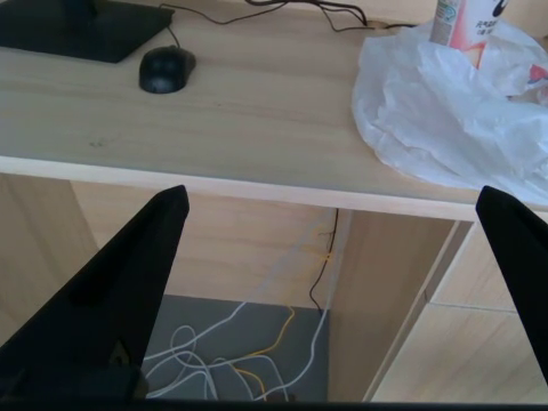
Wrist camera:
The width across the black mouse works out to 56 mm.
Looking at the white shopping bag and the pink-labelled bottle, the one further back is the pink-labelled bottle.
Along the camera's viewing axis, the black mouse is 399 mm out.
